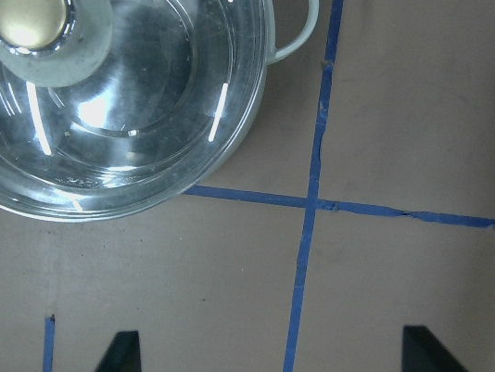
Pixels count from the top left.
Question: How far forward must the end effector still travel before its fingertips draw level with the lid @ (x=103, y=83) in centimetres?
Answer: 22.0

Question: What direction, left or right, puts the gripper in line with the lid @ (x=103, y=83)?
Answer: left

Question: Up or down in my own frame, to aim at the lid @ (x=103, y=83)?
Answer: up

